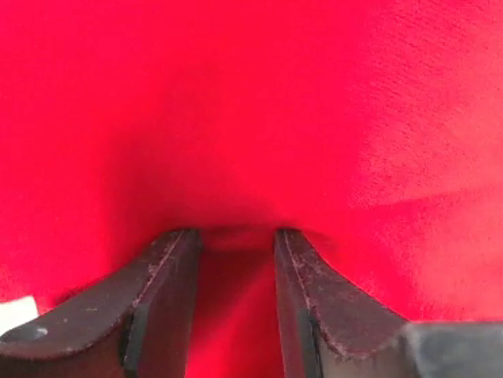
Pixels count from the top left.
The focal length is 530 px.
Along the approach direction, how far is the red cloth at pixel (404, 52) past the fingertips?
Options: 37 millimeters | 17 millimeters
17 millimeters
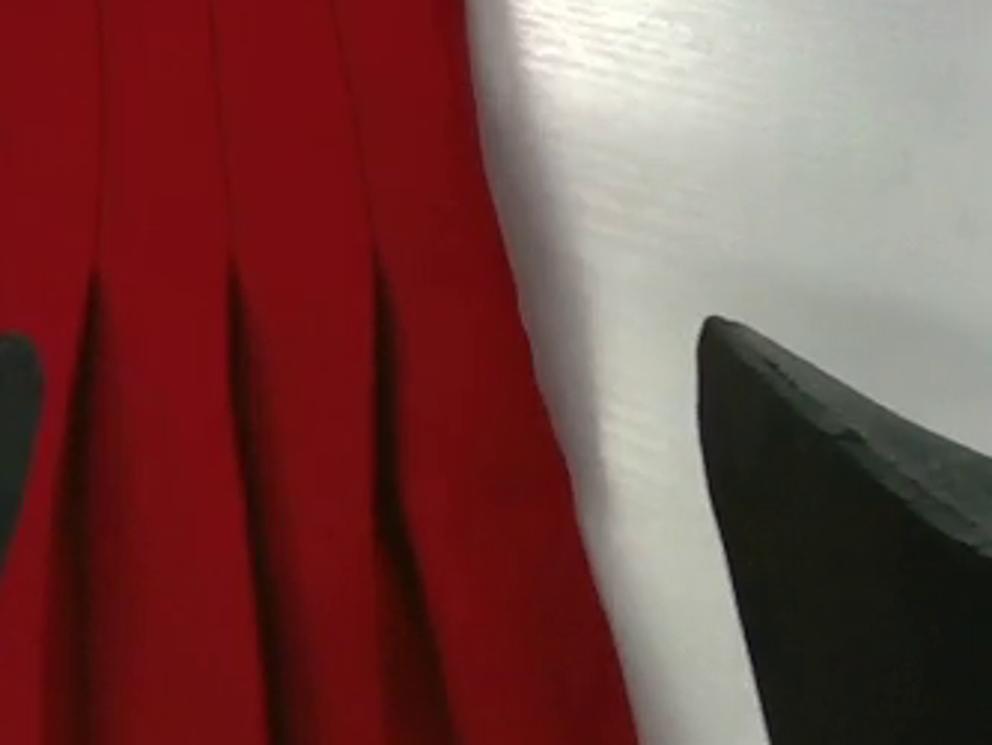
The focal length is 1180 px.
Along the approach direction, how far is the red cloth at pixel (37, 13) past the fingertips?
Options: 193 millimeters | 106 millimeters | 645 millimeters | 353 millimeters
193 millimeters
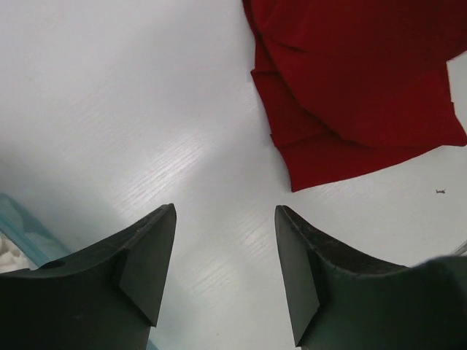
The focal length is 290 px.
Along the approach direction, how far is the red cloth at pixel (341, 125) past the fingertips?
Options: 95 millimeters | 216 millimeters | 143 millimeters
143 millimeters
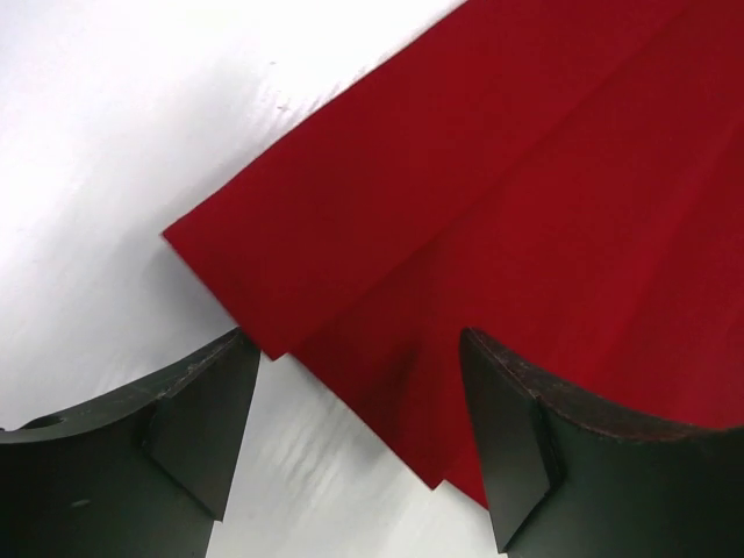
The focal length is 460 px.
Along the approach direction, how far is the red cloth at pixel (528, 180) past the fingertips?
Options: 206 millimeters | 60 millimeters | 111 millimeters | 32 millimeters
60 millimeters
